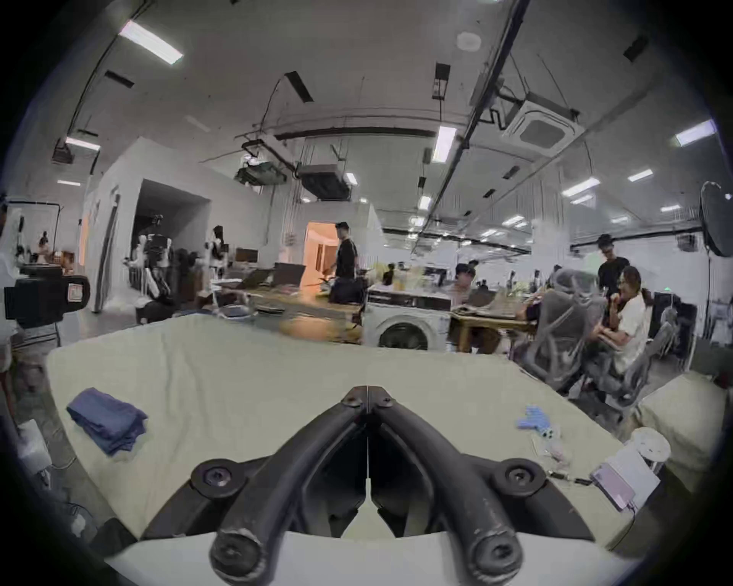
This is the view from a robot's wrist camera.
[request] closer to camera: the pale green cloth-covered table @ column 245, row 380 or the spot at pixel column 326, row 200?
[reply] pale green cloth-covered table @ column 245, row 380
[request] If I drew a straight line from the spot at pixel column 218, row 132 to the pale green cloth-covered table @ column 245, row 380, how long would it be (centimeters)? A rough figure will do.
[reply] 708
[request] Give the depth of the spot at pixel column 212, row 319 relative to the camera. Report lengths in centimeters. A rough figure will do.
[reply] 116
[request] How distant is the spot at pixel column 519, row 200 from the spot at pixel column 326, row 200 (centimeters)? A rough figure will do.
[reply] 654
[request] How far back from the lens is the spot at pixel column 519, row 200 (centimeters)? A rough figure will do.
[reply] 585
